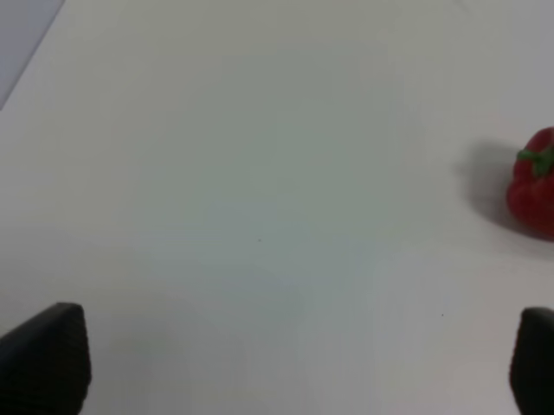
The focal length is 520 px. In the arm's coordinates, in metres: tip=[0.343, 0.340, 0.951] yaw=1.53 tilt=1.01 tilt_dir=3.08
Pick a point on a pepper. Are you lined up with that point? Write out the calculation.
Pepper: at (536, 181)
Where the gripper would land if lowered straight down: below the picture
Gap right in the picture ≈ 0.183 m
Gap up in the picture ≈ 0.184 m
Picture right, in the arm's axes = (cos(yaw), sin(yaw)) = (cos(1.53), sin(1.53)) = (0.041, 0.999)
Picture up, in the arm's axes = (-sin(yaw), cos(yaw)) = (-0.999, 0.041)
Move = gap right × picture right + gap up × picture up = 0.183 × (0.041, 0.999) + 0.184 × (-0.999, 0.041) = (-0.176, 0.190) m
New position = tip + move = (0.343, 0.340) + (-0.176, 0.190) = (0.167, 0.530) m
Length of the move = √((-0.176)² + 0.190²) = 0.259 m
Lined up (within 0.02 m)? 0.259 ≥ 0.02, so no
